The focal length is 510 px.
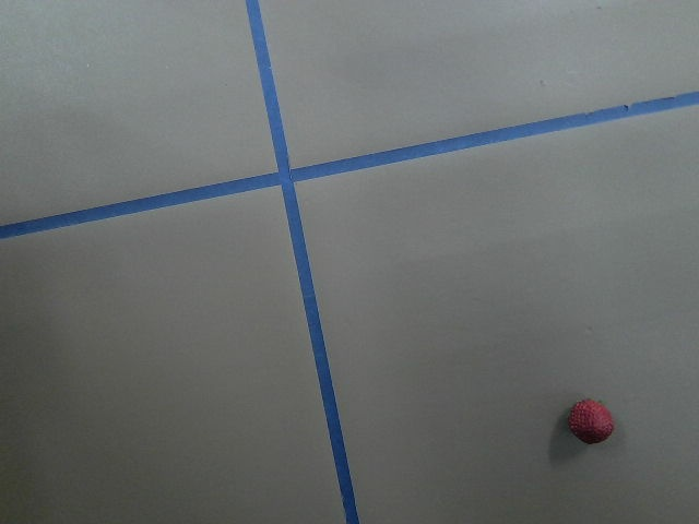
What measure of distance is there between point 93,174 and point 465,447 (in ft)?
1.162

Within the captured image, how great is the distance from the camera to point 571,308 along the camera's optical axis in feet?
1.269

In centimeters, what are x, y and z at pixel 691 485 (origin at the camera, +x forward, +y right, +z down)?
(38.7, 26.3, 16.9)

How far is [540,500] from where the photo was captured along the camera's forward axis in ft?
1.277

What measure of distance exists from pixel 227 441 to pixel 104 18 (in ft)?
1.111

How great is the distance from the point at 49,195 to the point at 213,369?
18.4 cm

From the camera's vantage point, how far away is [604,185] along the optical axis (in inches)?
15.15

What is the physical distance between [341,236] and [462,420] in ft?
0.555

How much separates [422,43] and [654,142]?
0.629 feet

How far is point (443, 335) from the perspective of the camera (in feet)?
1.274

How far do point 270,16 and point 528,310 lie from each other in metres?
0.297

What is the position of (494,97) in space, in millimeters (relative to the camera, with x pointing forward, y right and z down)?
(385, 109, -127)

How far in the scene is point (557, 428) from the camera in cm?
38.8

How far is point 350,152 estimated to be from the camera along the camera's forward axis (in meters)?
0.387

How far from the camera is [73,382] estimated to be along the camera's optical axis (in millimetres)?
393

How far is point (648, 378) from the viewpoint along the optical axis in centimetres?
38.7

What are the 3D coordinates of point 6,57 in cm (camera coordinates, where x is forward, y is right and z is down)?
(38.9, -26.5, -16.0)

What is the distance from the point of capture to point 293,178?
15.27 inches
